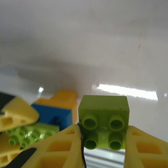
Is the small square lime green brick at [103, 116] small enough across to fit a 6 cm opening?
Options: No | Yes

Yes

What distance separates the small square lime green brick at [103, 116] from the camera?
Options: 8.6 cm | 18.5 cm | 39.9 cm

8.6 cm

